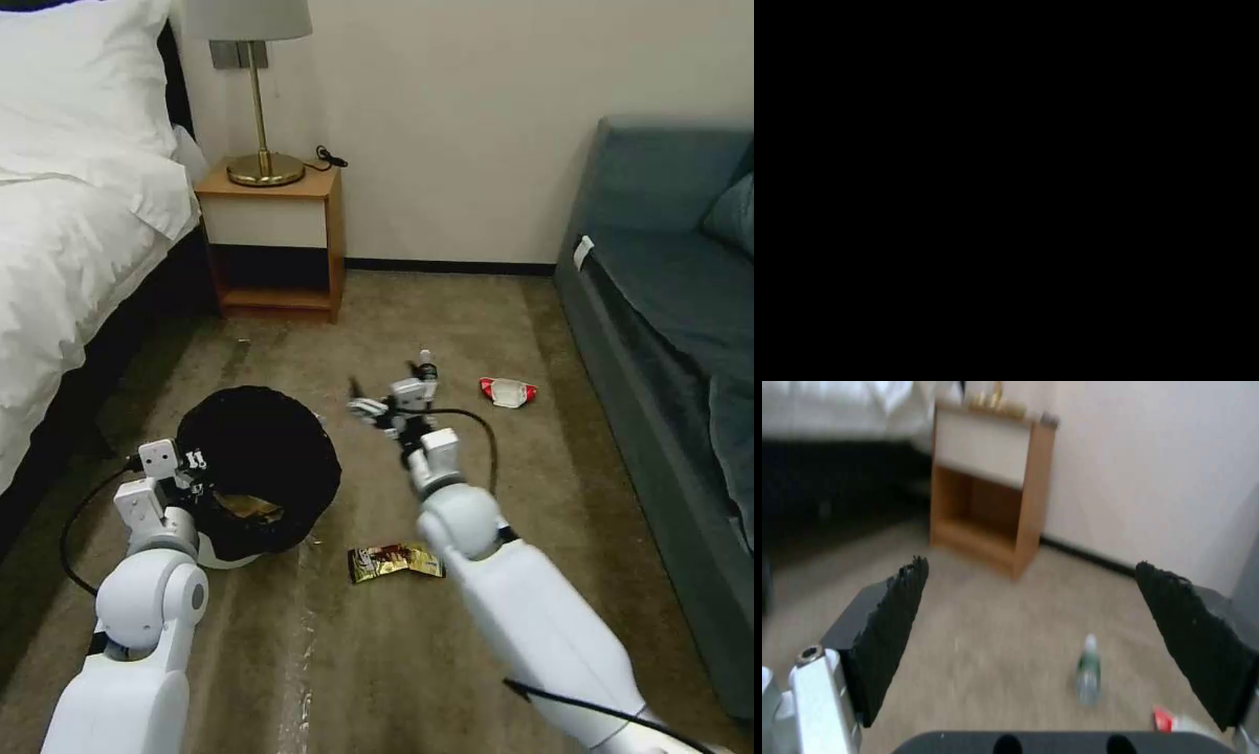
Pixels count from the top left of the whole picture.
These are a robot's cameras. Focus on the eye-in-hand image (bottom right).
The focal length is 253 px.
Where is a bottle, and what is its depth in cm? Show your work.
Position in the image: (1088, 671)
Opposite edges: (1076, 668), (1100, 669)
Apparent size = sqrt((1100 - 1076)^2 + (669 - 668)^2) = 24 px
Physical size: about 5.6 cm
Depth = focal length * physical size / apparent size = 253 * 5.6 / 24 = 59.0 cm
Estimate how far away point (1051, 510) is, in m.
1.240
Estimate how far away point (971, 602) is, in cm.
82.2
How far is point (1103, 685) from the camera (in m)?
0.647
